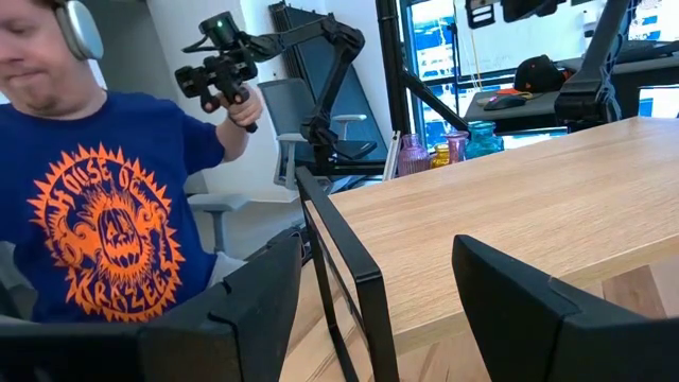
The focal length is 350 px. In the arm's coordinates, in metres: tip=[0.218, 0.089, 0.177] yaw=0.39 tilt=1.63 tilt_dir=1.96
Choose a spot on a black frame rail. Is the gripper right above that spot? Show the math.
Black frame rail: pixel (371, 317)
Where the gripper would land: (398, 377)
Offset right in the picture ≈ -0.006 m
Offset up in the picture ≈ 0.013 m
Picture right, in the arm's axes = (cos(yaw), sin(yaw)) = (cos(0.39), sin(0.39)) = (0.925, 0.380)
Picture up, in the arm's axes = (-sin(yaw), cos(yaw)) = (-0.380, 0.925)
Move = offset right · picture right + offset up · picture up = -0.006 · (0.925, 0.380) + 0.013 · (-0.380, 0.925) = (-0.010, 0.010) m
Target = tip + move = (0.218, 0.089) + (-0.010, 0.010) = (0.208, 0.099) m
Length of the move = √((-0.010)² + 0.010²) = 0.014 m
Lined up (within 0.02 m)? 0.014 < 0.02, so yes
